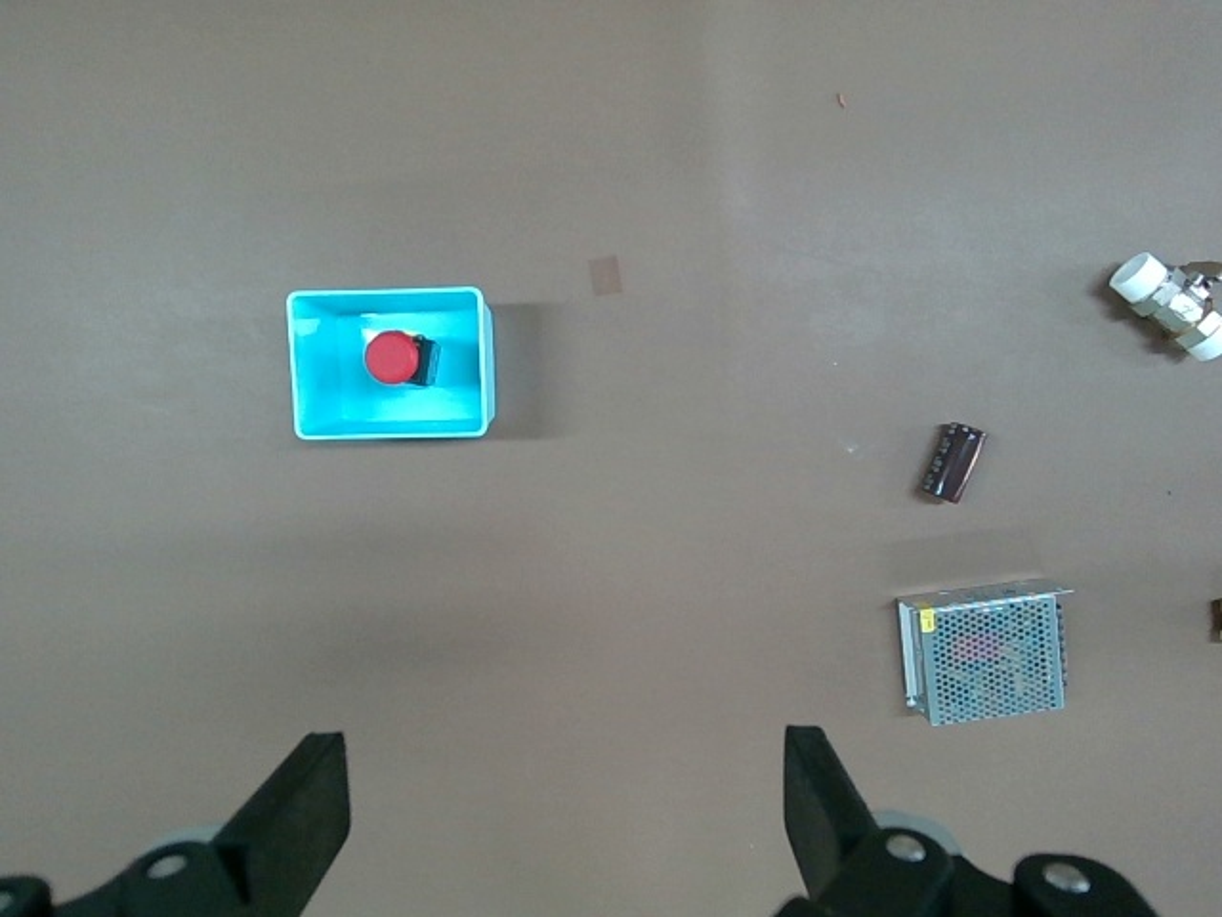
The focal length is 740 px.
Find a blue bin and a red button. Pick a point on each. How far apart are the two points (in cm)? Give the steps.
Blue bin: at (340, 402), depth: about 60.6 cm
Red button: at (392, 354), depth: about 52.8 cm
Difference across the image: about 7.1 cm
Depth difference = 60.6 - 52.8 = 7.8 cm
Straight-line distance = sqrt(difference across the image^2 + depth difference^2) = sqrt(7.1^2 + 7.8^2) = 10.5 cm
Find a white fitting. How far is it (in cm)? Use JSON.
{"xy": [1142, 272], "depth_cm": 56.2}
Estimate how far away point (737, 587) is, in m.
0.62
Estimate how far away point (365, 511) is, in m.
0.62
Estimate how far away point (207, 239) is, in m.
0.60
